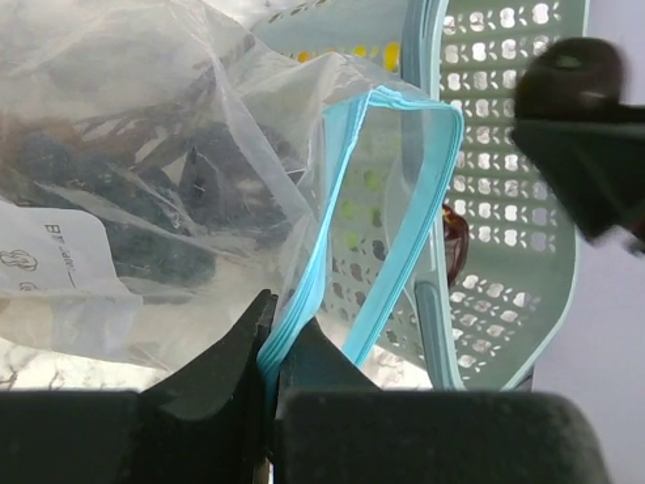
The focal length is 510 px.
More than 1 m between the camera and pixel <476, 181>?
No.
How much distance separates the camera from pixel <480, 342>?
About 0.410 m.
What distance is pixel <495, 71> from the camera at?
About 0.395 m.
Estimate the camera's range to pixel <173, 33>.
About 0.294 m.
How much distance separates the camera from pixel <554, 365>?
About 0.839 m.
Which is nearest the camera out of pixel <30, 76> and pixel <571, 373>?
Pixel <30, 76>.
